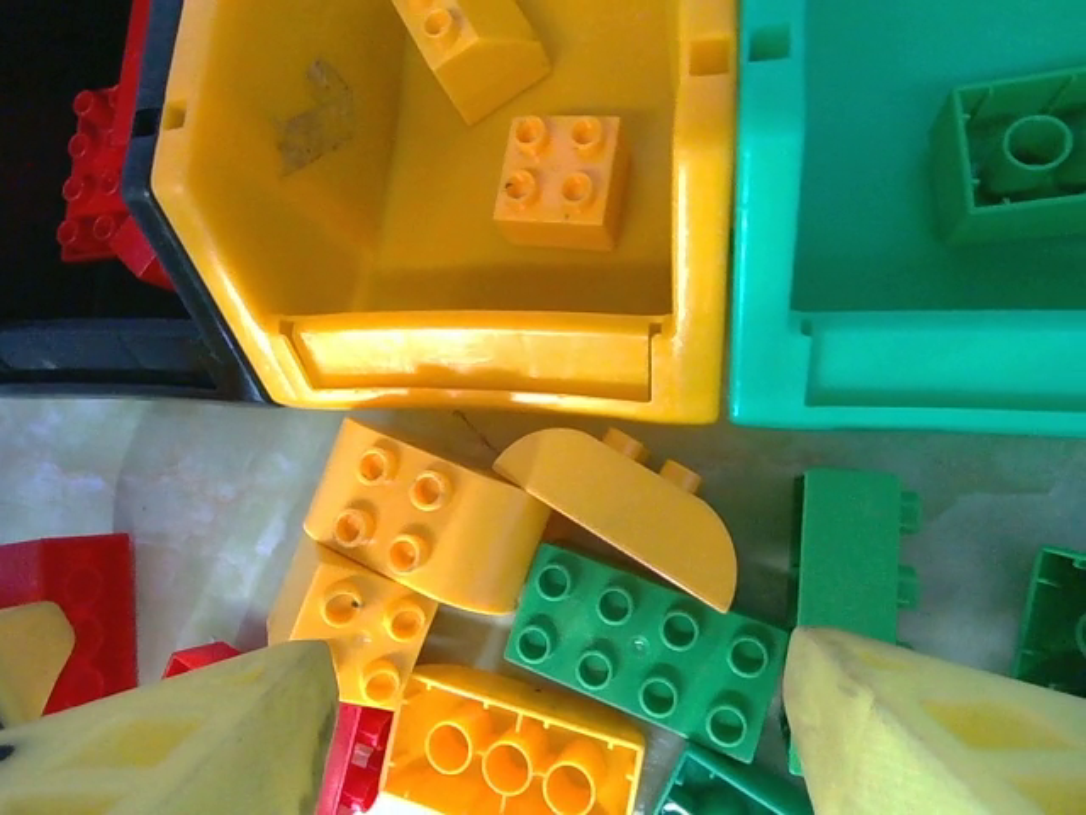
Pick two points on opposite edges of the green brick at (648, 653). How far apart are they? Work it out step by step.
True span ≈ 6.3 cm
Edges: (519, 605), (770, 699)
Span in pixels = sqrt((770 - 519)^2 + (699 - 605)^2) = 268 px
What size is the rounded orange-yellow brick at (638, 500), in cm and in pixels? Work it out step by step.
True span ≈ 5.6 cm
Edges: (530, 433), (737, 562)
Span in pixels = sqrt((737 - 530)^2 + (562 - 433)^2) = 244 px
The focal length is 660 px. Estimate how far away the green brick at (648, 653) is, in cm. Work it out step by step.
Distance = focal length * true span / span in pixels = 660 * 6.3 / 268 = 15.5 cm
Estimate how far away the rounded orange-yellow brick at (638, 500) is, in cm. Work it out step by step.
Distance = focal length * true span / span in pixels = 660 * 5.6 / 244 = 15.1 cm
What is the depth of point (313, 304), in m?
0.179
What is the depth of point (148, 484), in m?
0.231
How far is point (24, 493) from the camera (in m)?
0.247
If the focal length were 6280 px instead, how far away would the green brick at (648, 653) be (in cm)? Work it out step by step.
Distance = focal length * true span / span in pixels = 6280 * 6.3 / 268 = 147.6 cm
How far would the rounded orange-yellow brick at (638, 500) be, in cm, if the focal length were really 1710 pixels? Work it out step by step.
Distance = focal length * true span / span in pixels = 1710 * 5.6 / 244 = 39.2 cm
